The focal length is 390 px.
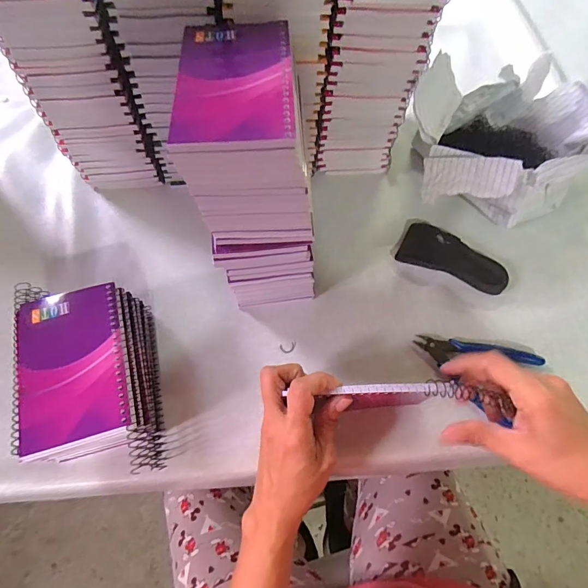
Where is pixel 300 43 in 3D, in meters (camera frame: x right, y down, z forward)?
(0.006, -0.220, 0.342)

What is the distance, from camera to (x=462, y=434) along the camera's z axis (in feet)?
0.951

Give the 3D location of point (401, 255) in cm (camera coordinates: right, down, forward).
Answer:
(12.4, -4.4, 44.5)

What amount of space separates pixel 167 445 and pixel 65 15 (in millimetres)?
371

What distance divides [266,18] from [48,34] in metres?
0.182

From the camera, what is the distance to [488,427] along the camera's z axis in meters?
0.286

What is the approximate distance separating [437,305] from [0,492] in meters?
0.447

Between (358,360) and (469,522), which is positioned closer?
(358,360)

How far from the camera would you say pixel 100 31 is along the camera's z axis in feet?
1.073

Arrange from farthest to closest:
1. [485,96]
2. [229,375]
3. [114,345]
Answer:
[485,96] → [229,375] → [114,345]

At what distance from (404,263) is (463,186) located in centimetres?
10.0

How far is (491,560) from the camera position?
0.455m

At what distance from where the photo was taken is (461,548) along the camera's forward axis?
0.448 meters

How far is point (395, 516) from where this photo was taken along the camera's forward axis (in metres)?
0.482

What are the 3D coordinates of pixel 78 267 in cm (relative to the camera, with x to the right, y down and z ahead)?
(-24.2, -3.0, 43.5)

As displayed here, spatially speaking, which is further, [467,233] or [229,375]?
[467,233]

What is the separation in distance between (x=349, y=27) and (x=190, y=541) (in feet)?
1.945

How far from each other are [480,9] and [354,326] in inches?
24.89

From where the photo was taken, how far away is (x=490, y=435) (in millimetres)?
284

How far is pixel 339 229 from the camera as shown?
46.2cm

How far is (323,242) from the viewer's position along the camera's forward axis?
45.1 centimetres

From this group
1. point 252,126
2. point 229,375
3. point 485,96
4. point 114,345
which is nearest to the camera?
point 252,126

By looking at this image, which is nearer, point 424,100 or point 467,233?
point 424,100
